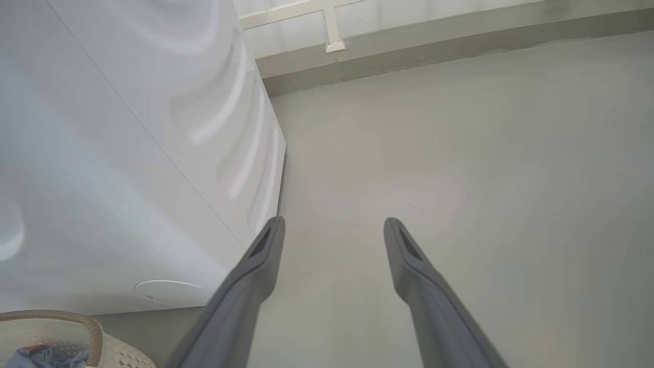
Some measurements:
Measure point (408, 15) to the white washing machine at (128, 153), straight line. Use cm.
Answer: 118.0 cm
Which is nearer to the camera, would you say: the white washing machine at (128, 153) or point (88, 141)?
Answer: point (88, 141)
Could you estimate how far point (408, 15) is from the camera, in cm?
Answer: 100.2 cm
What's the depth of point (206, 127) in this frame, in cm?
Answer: 33.2 cm
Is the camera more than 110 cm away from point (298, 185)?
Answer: nope
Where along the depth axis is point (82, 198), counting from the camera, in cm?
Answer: 22.9 cm
